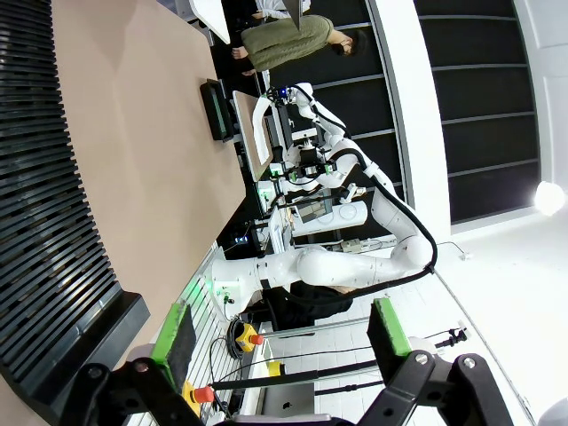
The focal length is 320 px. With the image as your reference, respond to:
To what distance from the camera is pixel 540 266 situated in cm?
330.2

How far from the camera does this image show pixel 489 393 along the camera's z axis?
0.080 metres

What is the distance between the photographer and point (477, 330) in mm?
2798

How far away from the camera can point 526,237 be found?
4.047m

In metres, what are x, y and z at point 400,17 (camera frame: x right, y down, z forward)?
(1.674, -2.862, 3.754)

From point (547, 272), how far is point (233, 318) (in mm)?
4185

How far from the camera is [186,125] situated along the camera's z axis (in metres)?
0.691

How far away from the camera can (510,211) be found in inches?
185.98

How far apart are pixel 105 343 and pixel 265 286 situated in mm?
796

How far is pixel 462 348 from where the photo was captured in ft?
8.868

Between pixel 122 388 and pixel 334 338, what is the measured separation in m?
3.613

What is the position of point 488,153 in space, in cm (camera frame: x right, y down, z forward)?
(338.6, -106.9, 448.9)

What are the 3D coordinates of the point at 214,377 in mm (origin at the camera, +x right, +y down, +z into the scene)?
(-206, 476, 863)

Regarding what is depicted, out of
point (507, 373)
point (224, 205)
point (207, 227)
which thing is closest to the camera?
point (207, 227)

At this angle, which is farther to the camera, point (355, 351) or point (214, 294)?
point (355, 351)

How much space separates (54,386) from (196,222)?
1.616 ft

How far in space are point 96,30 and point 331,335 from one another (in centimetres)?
360.3

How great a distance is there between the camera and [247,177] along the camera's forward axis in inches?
77.24

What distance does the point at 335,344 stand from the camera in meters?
3.313

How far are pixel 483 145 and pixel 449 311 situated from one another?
2874 mm

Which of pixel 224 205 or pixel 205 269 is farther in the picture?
pixel 205 269

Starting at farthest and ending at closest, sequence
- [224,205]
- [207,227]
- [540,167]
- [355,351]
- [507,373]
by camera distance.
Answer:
[540,167] > [355,351] > [507,373] > [224,205] > [207,227]
